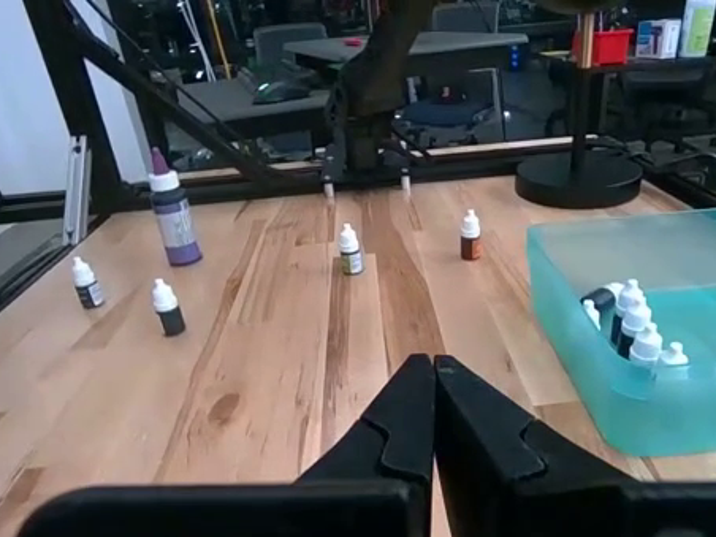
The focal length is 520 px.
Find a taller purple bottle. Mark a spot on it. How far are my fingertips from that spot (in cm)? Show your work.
Where the fingertips would meet: at (436, 375), depth ~ 10.9 cm
Taller purple bottle: at (173, 214), depth ~ 52.5 cm
Forward = object depth - fingertip depth = 52.5 - 10.9 = 41.6 cm
Right of the fingertips ~ -22.7 cm
Down from the fingertips ~ -9.2 cm
Total distance = sqrt(forward**2 + right**2 + down**2) = sqrt(41.6**2 + (-22.7)**2 + (-9.2)**2) = 48.3 cm
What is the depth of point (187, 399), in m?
0.352
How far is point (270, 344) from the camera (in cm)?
40.4
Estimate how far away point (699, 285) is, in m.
0.426
